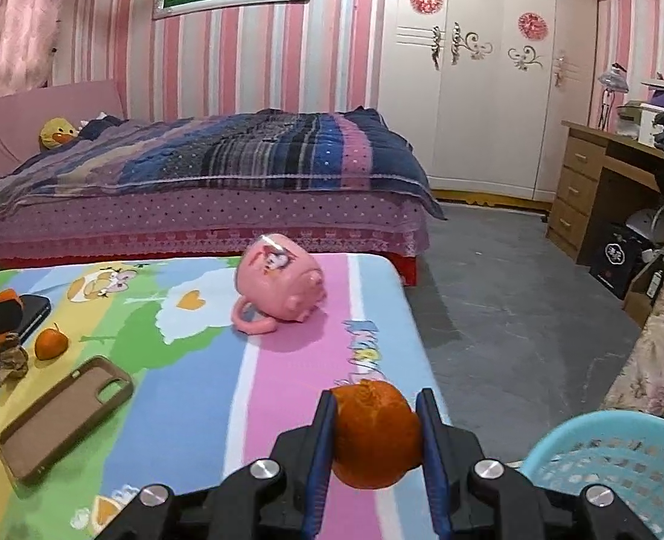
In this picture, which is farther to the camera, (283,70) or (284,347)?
(283,70)

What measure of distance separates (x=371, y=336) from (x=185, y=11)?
3.26 m

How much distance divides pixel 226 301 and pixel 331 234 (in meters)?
0.74

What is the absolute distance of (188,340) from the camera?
350 millimetres

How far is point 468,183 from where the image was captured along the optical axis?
2.42m

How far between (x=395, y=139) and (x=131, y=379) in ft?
4.14

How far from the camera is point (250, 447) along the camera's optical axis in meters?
0.24

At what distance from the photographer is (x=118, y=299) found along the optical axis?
40.8 cm

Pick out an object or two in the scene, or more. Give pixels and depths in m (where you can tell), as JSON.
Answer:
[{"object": "orange peel ball", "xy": [376, 433], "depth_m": 0.096}, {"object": "light-blue mesh plastic basket", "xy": [657, 486]}, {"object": "cartoon-print table", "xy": [283, 383], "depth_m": 0.299}]

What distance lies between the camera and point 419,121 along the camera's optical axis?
88.44 inches

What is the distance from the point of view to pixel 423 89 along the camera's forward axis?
2.15 metres

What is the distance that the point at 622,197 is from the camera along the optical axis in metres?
1.46

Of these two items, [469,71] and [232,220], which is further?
[469,71]

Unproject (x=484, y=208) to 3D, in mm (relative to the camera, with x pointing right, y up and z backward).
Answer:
(1045, 442, -2409)

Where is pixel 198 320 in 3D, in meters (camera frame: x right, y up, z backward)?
(-0.144, -0.051, -0.379)

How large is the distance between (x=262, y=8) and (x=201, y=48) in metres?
0.58

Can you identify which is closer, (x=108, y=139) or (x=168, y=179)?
(x=168, y=179)

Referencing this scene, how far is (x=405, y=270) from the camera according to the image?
1164mm
